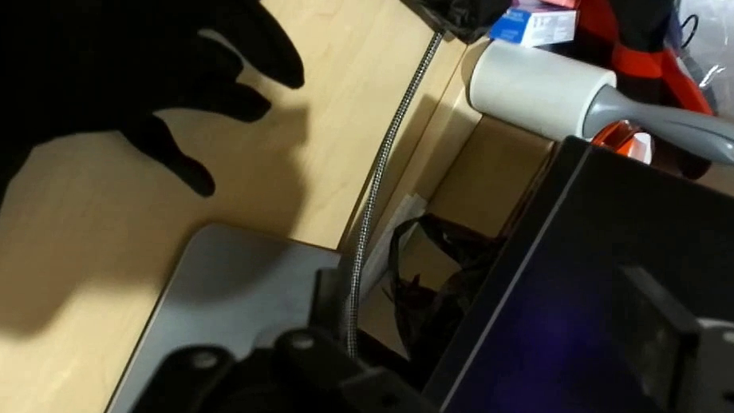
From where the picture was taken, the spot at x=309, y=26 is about 38.0 centimetres away.
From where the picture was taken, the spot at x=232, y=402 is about 11.0 centimetres away.
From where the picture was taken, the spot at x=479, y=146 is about 56.2 centimetres away.
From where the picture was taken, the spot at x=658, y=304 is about 14.8 centimetres away.
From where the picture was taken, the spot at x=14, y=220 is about 28.9 centimetres away.
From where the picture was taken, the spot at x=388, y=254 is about 49.6 centimetres away.
